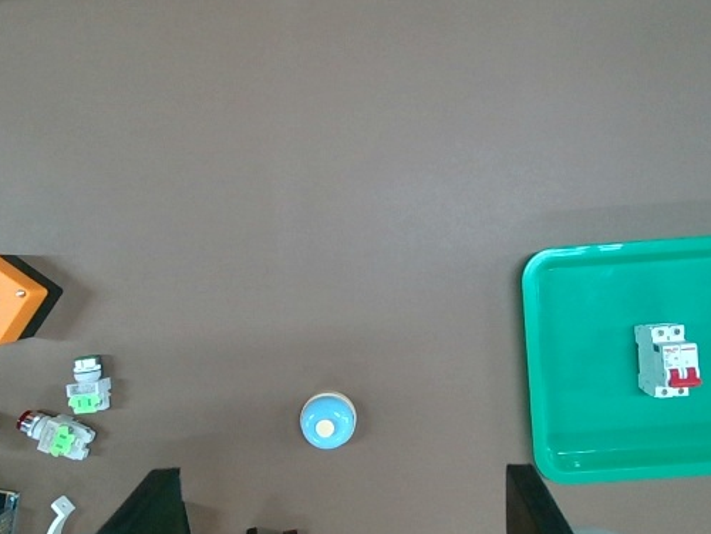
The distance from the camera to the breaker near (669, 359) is 22 inches.
